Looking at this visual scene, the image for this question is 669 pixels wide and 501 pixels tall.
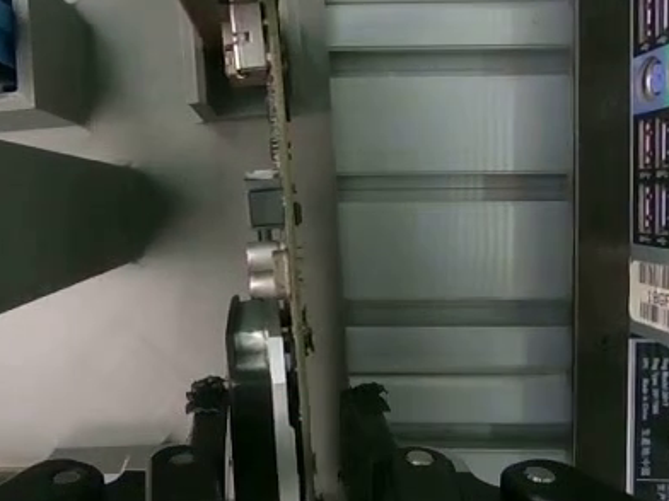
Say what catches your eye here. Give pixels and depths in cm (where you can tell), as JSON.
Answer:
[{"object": "grey tray", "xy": [118, 33], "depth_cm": 20.2}, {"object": "gpu", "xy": [289, 183]}, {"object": "open computer case", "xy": [666, 133], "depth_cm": 18.4}, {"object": "ribbed metal counter", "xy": [444, 115], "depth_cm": 21.5}]

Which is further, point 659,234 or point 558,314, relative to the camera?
point 558,314

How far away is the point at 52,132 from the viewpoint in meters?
0.20

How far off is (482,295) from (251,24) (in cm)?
12.6

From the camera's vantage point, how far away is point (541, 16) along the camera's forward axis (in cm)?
21.2

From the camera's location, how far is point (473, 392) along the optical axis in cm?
22.3

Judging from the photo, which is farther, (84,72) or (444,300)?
(444,300)

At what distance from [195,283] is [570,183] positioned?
0.12 metres

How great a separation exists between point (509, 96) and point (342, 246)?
7.0 centimetres

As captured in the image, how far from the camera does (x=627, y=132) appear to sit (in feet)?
0.66

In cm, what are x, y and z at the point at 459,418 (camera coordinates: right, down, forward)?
(3.9, 5.3, 22.4)

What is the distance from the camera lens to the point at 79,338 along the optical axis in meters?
0.21

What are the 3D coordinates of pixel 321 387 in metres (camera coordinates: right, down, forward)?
(-0.005, 0.043, 0.215)

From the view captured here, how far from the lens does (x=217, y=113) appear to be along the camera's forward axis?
0.20 m

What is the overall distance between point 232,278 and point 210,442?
98 mm

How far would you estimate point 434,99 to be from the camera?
214 millimetres

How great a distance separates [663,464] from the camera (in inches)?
8.27
